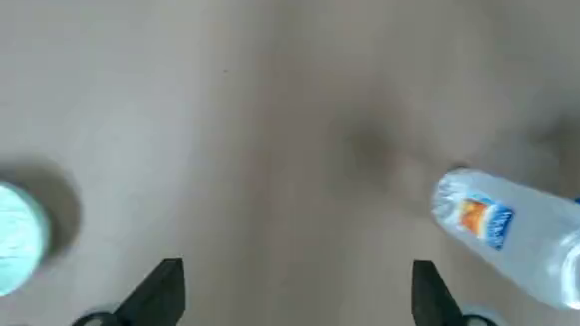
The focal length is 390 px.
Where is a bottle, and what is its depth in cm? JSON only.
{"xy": [551, 244], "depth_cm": 30.6}
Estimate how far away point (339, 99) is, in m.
0.500
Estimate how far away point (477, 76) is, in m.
0.515
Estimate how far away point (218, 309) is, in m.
0.506
